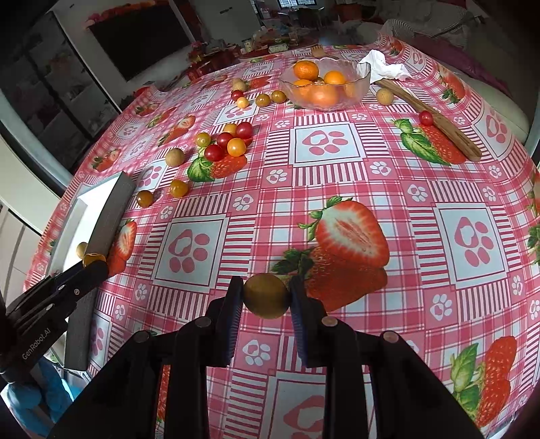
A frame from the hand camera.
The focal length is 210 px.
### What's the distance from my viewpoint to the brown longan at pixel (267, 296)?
10.2 cm.

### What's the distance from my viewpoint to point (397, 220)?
13.4 cm.

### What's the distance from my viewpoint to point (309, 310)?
8.3 cm.

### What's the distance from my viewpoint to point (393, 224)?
13.3 cm.

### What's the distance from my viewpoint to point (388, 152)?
16.6 cm.

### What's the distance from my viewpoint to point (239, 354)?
12.2 cm.

